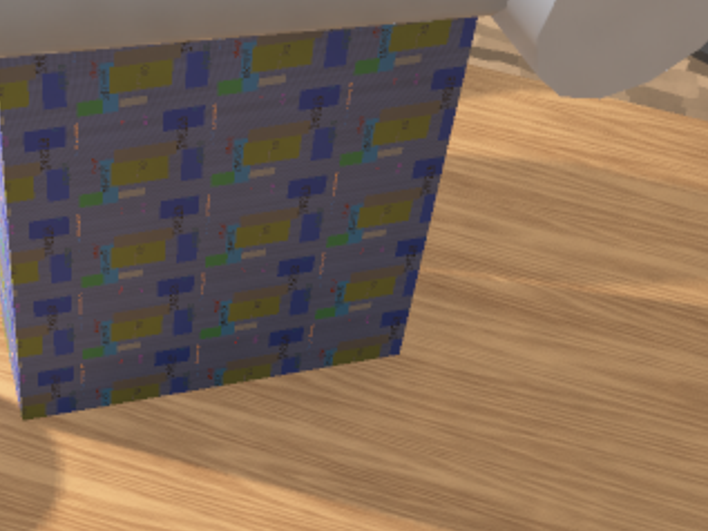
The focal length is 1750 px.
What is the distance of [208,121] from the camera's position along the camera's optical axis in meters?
0.650

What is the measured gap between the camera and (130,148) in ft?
2.128

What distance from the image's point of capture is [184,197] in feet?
2.234

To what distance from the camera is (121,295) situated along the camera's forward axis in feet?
2.364

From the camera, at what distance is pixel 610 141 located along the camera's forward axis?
916mm

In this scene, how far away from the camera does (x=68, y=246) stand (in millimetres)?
684

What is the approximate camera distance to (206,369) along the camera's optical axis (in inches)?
30.83

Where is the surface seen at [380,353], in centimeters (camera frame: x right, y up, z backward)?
(1.2, -4.1, -81.4)

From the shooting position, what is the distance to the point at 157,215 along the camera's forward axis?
0.685 m

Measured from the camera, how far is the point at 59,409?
0.775 metres
